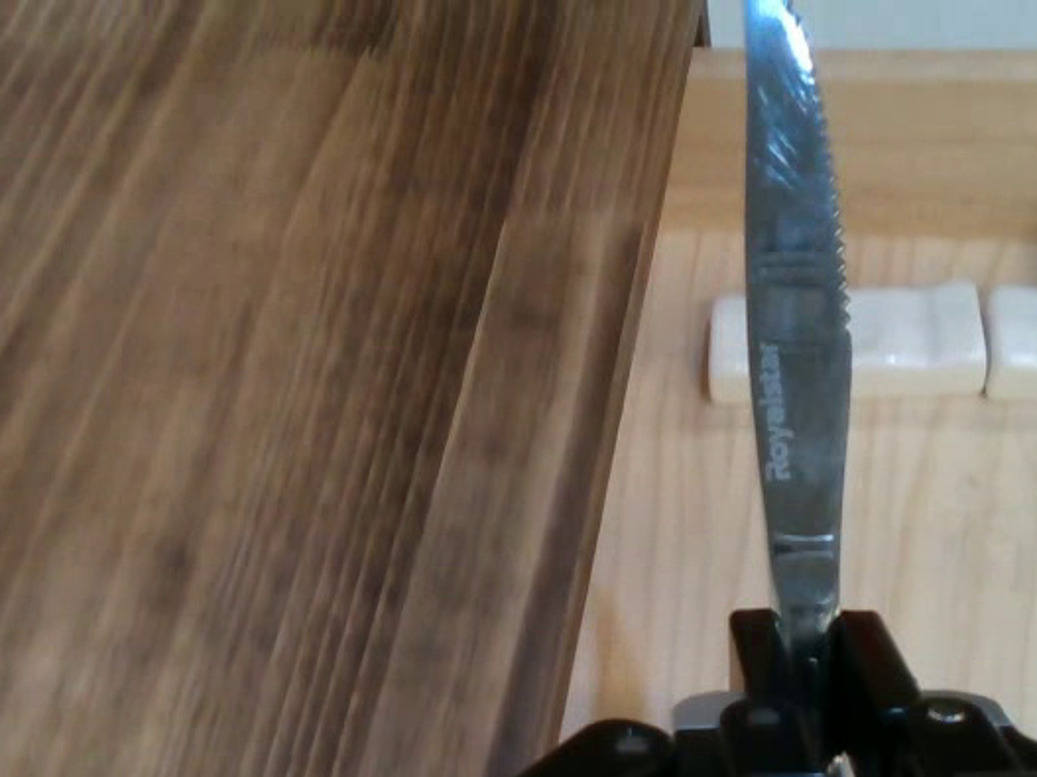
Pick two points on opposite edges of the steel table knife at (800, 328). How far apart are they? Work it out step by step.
True span ≈ 1.4 cm
Edges: (748, 331), (847, 326)
Apparent span = √((847 - 748)² + (331 - 326)²) = 99 px
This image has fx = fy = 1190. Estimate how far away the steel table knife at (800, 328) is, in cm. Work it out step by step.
Distance from the camera = focal length × true span / apparent span = 1190 × 1.4 / 99 = 16.8 cm
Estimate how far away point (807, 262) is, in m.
0.17
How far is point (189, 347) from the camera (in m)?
0.41
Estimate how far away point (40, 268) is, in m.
0.44
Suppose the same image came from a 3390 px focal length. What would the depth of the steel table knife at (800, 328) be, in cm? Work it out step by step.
Distance from the camera = focal length × true span / apparent span = 3390 × 1.4 / 99 = 47.9 cm
